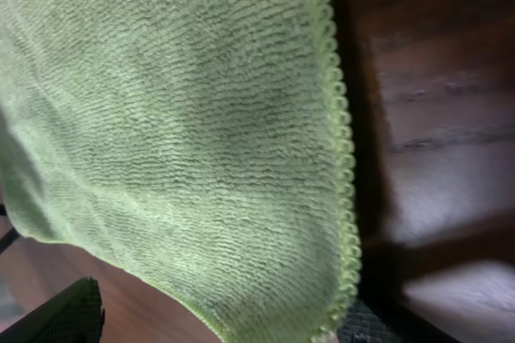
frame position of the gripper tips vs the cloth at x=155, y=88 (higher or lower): lower
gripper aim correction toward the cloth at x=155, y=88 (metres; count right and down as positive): -0.02, -0.05
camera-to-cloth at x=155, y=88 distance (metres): 0.11
